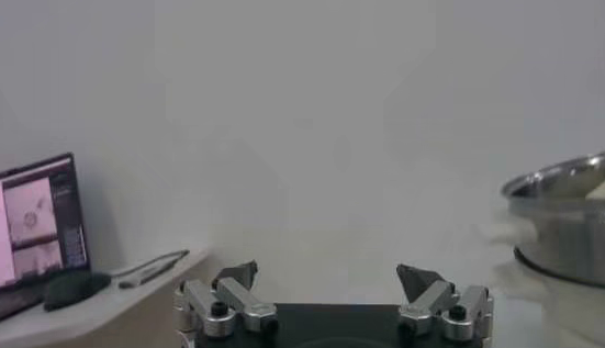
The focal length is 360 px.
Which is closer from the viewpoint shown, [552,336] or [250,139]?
[552,336]

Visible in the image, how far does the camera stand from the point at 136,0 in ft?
2.497

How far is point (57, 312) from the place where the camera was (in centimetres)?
48.7

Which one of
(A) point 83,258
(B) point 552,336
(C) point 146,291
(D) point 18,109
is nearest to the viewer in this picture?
(B) point 552,336

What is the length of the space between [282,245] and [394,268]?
215 mm

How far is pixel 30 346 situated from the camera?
411mm

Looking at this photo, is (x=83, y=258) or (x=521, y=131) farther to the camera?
(x=83, y=258)

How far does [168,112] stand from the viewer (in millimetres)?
748

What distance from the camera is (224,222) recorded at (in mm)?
725

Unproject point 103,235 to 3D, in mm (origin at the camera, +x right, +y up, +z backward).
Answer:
(-428, -133, -784)

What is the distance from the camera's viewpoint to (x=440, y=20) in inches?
25.16

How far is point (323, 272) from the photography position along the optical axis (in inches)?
26.92

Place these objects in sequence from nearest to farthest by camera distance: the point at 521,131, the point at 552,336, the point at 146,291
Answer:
the point at 552,336 → the point at 146,291 → the point at 521,131

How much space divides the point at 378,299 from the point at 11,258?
757 mm

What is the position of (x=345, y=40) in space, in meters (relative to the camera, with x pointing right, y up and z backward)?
(0.079, 0.246, -0.672)

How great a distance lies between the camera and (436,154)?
64.2 centimetres

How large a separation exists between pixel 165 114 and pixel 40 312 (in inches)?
15.94

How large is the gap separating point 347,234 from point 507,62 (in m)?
0.413

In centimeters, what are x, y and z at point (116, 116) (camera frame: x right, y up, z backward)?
(-39.0, 11.9, -77.4)

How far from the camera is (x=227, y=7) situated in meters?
0.718

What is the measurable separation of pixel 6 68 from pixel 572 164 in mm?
1096

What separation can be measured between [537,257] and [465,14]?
0.476 metres

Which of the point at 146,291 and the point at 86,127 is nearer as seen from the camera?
the point at 146,291
